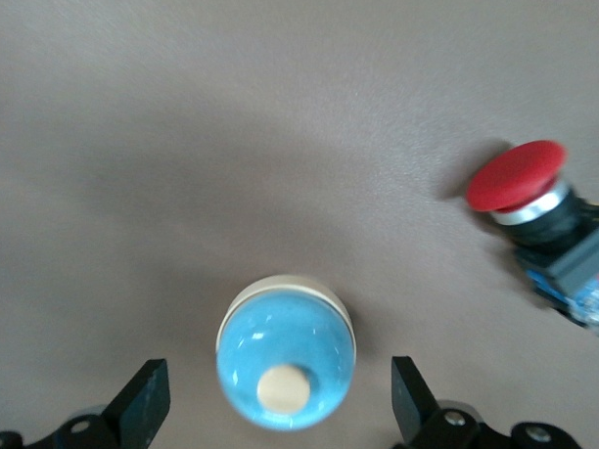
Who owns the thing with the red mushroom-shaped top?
Can't tell from the photo.
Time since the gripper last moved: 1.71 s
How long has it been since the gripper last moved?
It has been 1.71 s since the gripper last moved.
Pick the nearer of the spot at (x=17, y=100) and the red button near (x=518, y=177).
the red button near (x=518, y=177)
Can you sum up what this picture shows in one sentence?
Looking down at a plain greyish surface, the camera sees a shiny blue dome with a cream-coloured knob and rim between two black gripper fingers, with a red mushroom-shaped push button off to the right.
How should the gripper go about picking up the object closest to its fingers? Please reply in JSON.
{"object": "shiny blue dome with a cream knob and rim", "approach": "from above, with one finger on each side", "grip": "close gently and evenly around the sides", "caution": "the glossy curved surface may be slippery"}
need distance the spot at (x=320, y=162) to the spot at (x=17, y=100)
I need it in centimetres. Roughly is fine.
around 14 cm
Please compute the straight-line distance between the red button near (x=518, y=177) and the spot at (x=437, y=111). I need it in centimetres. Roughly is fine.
around 4 cm
